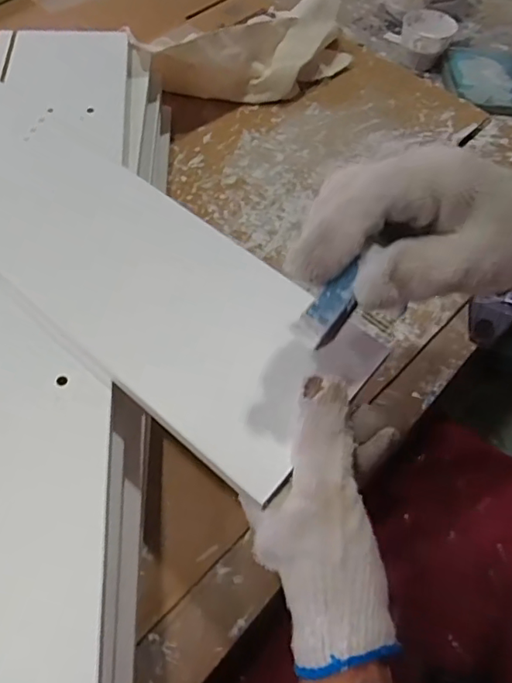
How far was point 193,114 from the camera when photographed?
580 millimetres

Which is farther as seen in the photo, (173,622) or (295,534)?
(173,622)

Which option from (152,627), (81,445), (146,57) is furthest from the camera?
(146,57)

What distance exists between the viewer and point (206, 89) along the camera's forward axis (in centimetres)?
57.4

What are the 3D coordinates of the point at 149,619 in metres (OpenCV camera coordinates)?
(-0.063, 0.163, 0.320)

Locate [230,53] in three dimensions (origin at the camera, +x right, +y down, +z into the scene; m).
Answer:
(-0.027, -0.294, 0.534)

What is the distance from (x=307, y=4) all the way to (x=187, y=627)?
71.8 cm

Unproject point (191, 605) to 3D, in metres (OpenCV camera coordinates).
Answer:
(-0.040, 0.160, 0.332)

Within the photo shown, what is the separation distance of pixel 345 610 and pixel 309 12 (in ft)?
2.339

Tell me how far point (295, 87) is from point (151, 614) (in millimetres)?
535

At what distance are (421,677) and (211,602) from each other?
123 mm

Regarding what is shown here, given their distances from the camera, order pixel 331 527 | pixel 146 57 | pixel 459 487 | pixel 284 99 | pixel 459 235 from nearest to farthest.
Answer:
pixel 459 235, pixel 331 527, pixel 459 487, pixel 146 57, pixel 284 99

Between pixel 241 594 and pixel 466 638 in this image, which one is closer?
pixel 466 638

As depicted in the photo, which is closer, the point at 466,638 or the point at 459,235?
the point at 459,235

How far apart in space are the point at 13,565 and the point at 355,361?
0.206m

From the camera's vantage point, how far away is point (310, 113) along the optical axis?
595 millimetres

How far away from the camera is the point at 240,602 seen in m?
0.334

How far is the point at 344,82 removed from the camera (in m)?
0.620

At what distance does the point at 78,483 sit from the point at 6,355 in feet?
0.290

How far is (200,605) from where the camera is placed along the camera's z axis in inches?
13.09

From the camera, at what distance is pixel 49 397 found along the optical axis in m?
0.299

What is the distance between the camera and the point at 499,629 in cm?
28.7

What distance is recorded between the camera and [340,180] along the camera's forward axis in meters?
0.242
